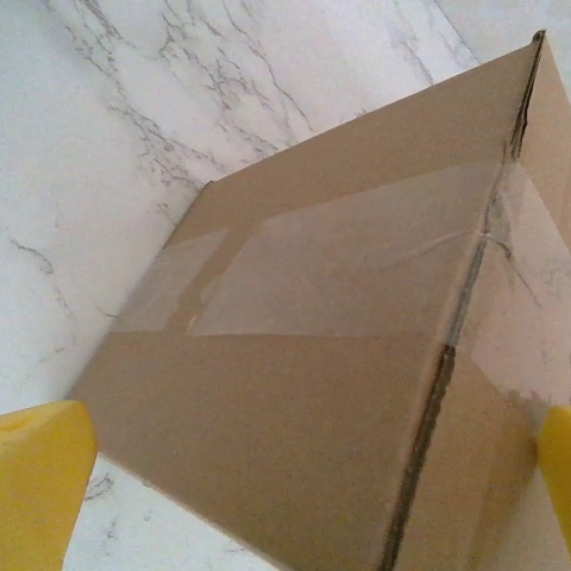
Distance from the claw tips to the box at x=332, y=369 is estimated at 13 millimeters.
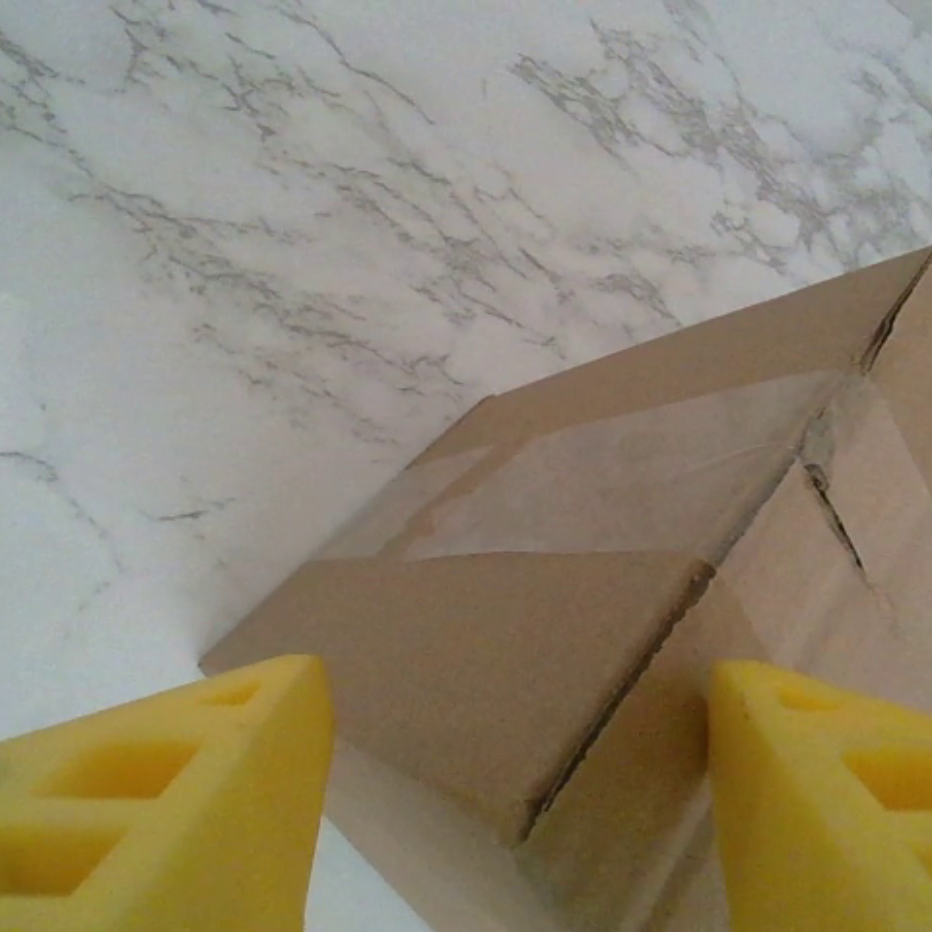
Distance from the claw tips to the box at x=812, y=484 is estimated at 49 millimeters.
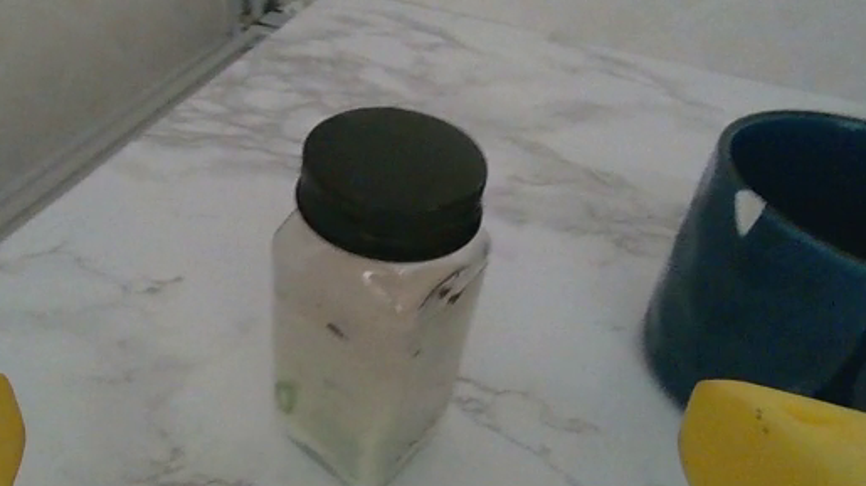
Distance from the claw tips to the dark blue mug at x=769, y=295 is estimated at 145 millimeters.
